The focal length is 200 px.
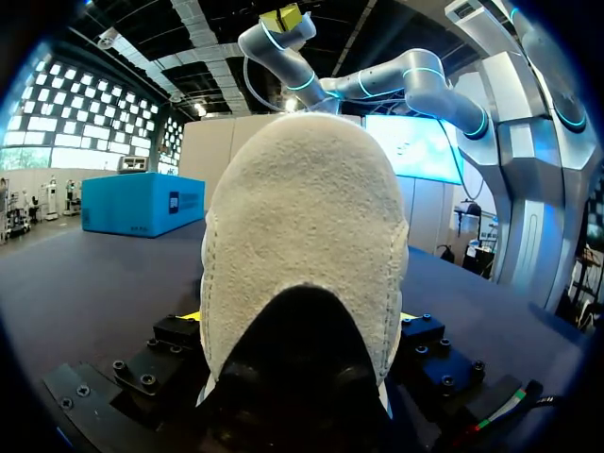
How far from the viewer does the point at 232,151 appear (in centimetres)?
229.3

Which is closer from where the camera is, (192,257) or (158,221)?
(192,257)

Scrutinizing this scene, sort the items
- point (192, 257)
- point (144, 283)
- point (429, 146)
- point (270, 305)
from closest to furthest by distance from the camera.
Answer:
1. point (270, 305)
2. point (144, 283)
3. point (192, 257)
4. point (429, 146)

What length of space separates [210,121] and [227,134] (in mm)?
361

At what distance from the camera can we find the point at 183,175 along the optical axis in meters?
2.33

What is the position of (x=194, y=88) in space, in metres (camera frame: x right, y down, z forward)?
(-3.148, -4.261, 4.187)

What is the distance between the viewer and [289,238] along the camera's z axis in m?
0.07

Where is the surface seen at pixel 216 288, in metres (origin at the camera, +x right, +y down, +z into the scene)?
(-0.030, 0.021, 0.066)

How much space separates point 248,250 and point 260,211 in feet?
0.04

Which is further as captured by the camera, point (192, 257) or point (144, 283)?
point (192, 257)

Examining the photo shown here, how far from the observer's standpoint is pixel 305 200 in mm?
68

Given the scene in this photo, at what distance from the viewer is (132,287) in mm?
153

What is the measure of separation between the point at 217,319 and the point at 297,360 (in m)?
0.03

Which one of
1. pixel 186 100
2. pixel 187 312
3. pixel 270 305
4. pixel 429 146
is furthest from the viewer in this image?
pixel 186 100

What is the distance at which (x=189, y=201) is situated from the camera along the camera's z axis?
0.54 meters

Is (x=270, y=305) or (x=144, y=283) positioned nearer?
(x=270, y=305)

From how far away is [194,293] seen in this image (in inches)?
6.97

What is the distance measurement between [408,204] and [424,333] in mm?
2622

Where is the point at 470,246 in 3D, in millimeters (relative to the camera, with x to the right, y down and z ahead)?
(2116, 195, 1810)

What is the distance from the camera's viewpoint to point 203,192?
660 millimetres

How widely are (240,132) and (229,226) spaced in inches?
103.42

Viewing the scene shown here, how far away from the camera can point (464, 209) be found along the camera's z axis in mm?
2144

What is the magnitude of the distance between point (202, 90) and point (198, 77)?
66.4cm
